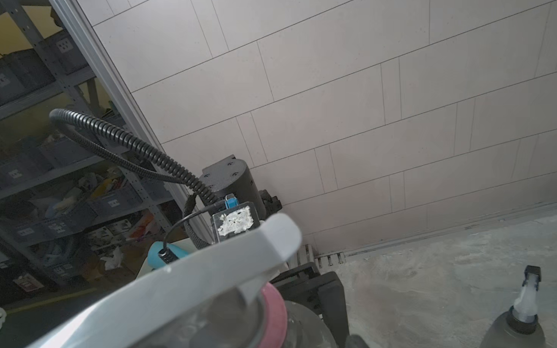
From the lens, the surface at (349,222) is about 762 mm away.
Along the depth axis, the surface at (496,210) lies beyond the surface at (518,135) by 101 mm.
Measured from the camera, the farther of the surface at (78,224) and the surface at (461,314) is the surface at (78,224).
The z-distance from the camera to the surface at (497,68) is 571 mm.
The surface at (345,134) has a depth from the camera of 636 mm.
